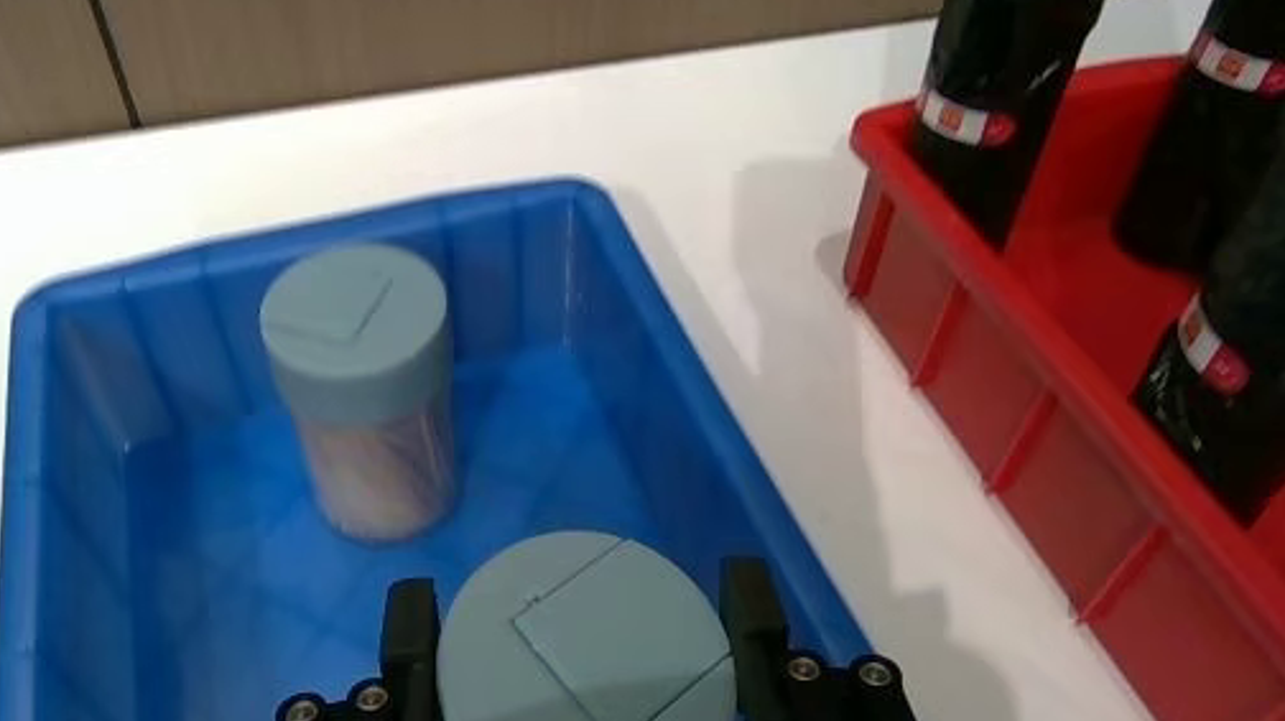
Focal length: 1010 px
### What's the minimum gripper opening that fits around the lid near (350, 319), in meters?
0.047

